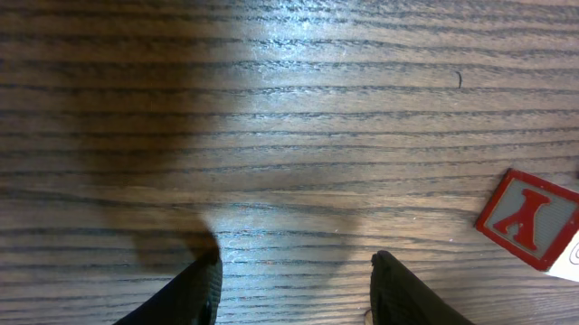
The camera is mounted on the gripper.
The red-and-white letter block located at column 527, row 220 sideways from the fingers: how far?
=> 8.8 cm to the right
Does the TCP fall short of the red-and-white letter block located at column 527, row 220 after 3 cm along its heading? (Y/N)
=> N
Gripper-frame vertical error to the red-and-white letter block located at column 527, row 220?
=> 0.6 cm up
